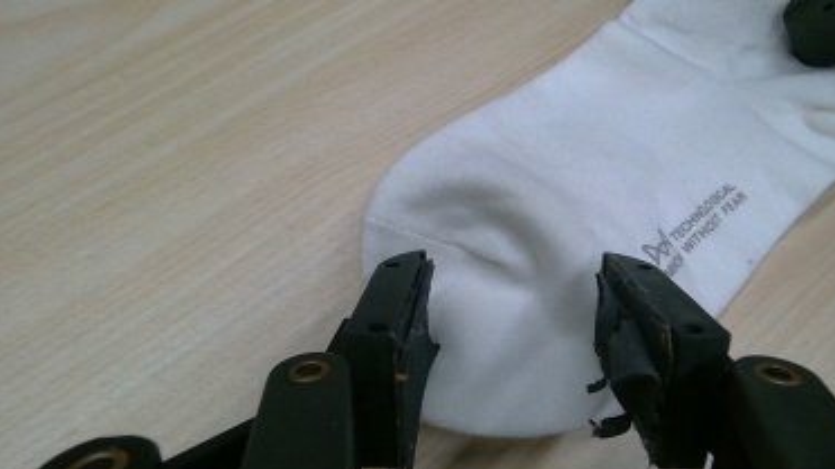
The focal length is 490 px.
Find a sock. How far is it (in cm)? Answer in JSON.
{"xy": [663, 151], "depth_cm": 14.6}
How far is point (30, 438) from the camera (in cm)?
9.7
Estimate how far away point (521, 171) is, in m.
0.12
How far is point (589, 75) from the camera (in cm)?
15.2
